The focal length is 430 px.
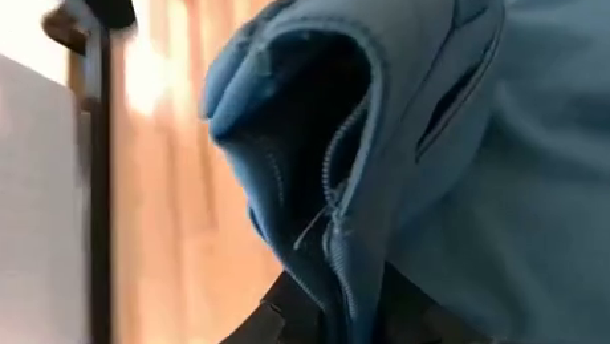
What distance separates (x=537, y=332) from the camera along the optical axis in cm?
20.8

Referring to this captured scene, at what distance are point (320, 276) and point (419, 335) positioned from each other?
0.022m

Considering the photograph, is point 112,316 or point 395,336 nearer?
point 395,336

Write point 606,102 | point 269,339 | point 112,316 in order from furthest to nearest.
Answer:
point 112,316
point 606,102
point 269,339

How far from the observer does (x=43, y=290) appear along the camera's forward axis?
1.341ft

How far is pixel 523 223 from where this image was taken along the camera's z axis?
230 millimetres

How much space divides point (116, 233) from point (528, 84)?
40.3cm

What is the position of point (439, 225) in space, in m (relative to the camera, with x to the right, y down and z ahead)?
(0.074, 0.029, 0.237)

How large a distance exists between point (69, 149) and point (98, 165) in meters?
0.039

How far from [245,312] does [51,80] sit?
1.166ft

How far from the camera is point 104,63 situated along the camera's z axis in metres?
0.524

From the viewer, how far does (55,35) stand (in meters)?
0.553

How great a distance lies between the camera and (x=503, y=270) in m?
0.223

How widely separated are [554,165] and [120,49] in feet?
1.578

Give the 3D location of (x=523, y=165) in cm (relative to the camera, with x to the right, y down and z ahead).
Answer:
(12.1, -0.3, 24.0)

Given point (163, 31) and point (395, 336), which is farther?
point (163, 31)

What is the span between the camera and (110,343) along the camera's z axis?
1.367 ft

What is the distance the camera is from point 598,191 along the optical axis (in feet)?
0.740

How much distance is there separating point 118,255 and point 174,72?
203mm

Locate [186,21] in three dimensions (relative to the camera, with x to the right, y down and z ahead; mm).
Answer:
(-129, -162, 470)

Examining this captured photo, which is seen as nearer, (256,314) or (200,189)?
(256,314)

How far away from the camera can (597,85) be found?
24.1 cm

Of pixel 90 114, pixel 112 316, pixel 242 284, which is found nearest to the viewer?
pixel 242 284
